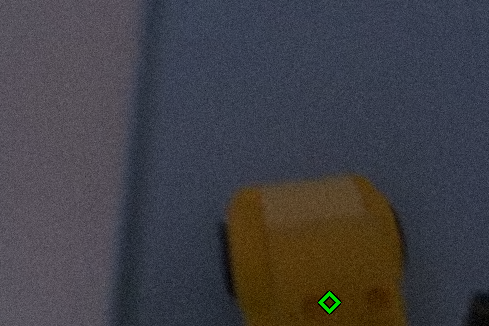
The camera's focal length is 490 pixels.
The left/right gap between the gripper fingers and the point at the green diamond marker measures 0.028m to the right.
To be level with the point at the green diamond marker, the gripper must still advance 0.030m.
